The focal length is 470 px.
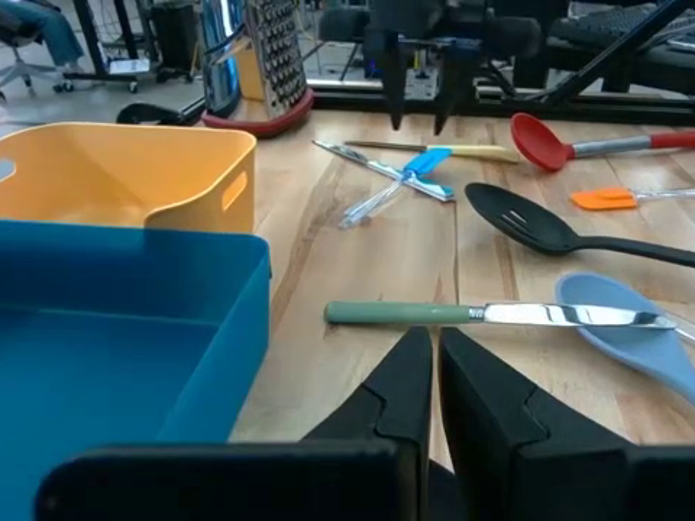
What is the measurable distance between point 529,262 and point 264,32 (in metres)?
0.411

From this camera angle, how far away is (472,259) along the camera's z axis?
370mm

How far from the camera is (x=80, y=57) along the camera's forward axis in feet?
10.485

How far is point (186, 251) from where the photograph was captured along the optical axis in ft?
0.969

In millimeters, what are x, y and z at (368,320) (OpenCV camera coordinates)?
(15, 40, 310)

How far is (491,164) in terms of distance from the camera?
501mm

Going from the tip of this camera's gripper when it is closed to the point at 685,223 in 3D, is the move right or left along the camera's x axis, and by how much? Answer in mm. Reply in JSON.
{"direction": "right", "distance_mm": 286}

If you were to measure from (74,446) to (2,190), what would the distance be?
0.727ft

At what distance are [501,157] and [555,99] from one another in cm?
20.8

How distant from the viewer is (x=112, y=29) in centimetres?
343.4

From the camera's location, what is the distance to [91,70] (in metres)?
3.102

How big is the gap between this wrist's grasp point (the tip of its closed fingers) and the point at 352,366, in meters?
0.187

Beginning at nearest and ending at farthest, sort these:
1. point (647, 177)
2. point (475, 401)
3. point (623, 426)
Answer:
point (475, 401) → point (623, 426) → point (647, 177)

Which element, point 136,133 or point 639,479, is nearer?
point 639,479

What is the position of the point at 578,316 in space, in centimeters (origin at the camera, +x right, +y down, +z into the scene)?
(14.5, 3.5, 28.0)

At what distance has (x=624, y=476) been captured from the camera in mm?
34

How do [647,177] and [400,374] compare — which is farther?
[647,177]

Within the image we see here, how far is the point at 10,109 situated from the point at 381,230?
2.909m

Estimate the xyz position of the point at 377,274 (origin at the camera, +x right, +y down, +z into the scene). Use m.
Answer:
(0.024, 0.011, 0.360)

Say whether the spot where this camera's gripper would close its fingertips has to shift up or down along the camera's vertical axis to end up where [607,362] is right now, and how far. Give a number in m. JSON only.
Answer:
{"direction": "down", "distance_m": 0.042}

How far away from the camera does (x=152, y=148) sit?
1.318 feet

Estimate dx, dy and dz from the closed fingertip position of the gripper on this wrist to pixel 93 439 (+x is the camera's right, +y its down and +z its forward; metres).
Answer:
(-0.149, 0.071, 0.141)

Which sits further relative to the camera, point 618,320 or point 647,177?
point 647,177

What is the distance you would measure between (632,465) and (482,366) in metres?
0.047

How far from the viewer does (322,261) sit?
0.376 meters

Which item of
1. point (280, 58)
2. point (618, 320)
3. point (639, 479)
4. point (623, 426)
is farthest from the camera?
point (280, 58)

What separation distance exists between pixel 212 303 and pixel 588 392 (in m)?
0.237
